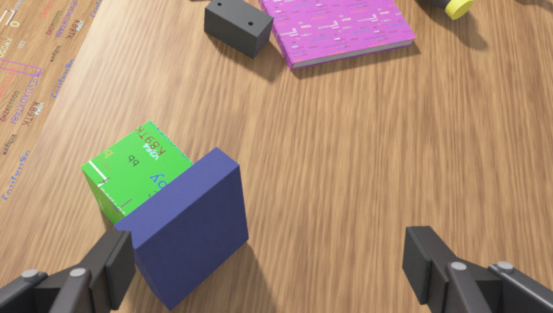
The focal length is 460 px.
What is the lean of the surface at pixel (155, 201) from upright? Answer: 75°
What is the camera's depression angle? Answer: 61°
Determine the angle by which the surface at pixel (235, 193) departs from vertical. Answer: 15°
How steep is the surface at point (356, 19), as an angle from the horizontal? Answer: 0°
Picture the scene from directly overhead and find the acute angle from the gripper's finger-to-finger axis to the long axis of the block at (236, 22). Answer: 31°
